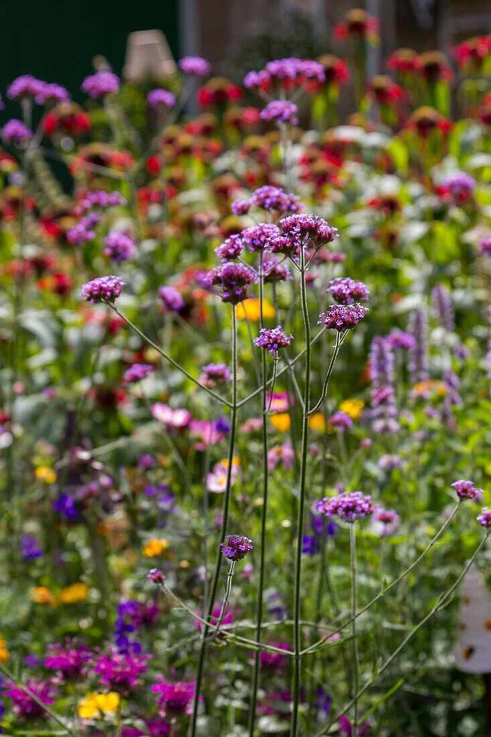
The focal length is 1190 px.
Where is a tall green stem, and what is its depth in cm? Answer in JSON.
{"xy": [301, 507], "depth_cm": 102.4}
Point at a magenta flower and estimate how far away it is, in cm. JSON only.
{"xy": [120, 670], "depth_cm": 124.6}
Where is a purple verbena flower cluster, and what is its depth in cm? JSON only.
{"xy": [346, 506], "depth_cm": 109.0}
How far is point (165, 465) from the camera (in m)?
1.670
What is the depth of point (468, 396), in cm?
161.8
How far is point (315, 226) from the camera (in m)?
0.993
